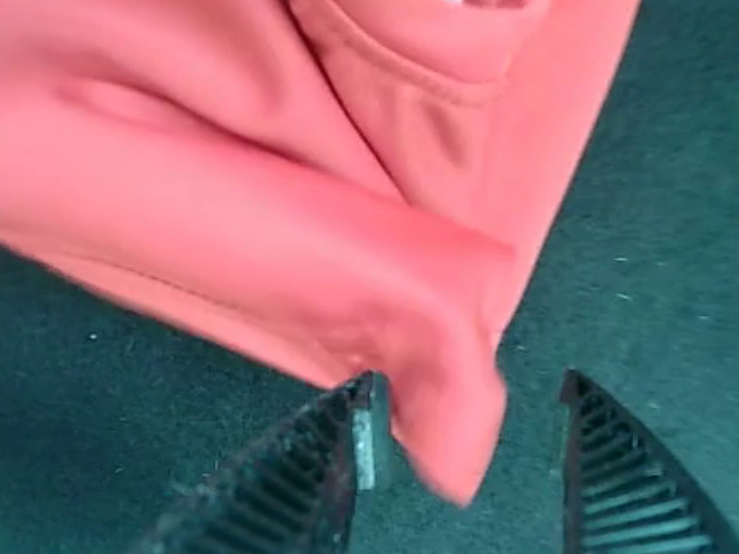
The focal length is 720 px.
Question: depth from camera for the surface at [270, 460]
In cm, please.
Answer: I'd say 10.7 cm.

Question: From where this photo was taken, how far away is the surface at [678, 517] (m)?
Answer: 0.088 m or so.

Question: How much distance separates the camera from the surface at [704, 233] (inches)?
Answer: Roughly 6.6 in from the viewpoint.

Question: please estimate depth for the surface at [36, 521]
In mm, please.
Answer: Somewhere near 209 mm.

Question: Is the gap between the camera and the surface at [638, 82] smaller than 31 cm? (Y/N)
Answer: Y.

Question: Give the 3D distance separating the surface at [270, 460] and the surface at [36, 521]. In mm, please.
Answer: Looks like 134 mm.

